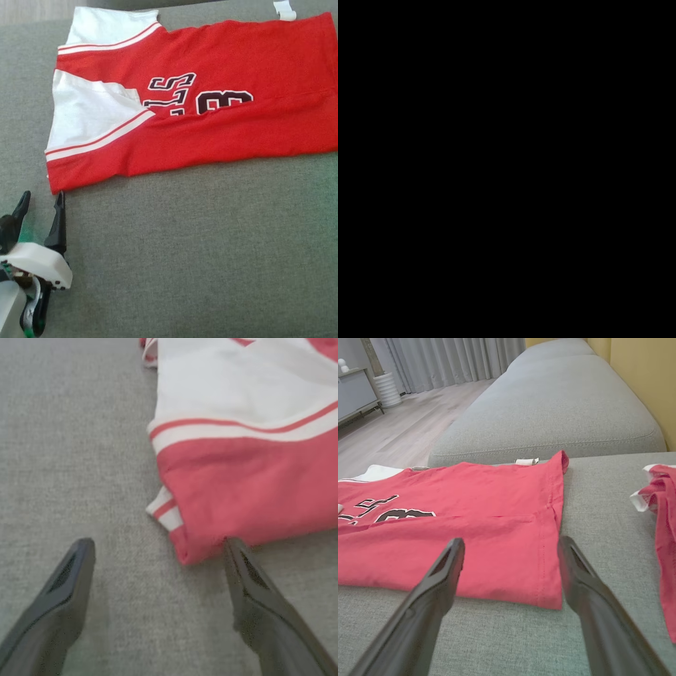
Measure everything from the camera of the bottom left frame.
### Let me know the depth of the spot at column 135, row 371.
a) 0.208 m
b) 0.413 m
a

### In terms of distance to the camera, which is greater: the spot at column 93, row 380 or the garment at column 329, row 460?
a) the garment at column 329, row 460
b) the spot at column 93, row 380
b

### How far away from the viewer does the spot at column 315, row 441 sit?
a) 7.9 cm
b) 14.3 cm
b

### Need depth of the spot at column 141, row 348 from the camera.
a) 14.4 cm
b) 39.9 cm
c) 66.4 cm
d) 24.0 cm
d

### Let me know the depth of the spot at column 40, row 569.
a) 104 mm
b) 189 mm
a

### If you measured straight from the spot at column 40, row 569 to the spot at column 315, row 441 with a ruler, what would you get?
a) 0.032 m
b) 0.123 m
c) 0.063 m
b

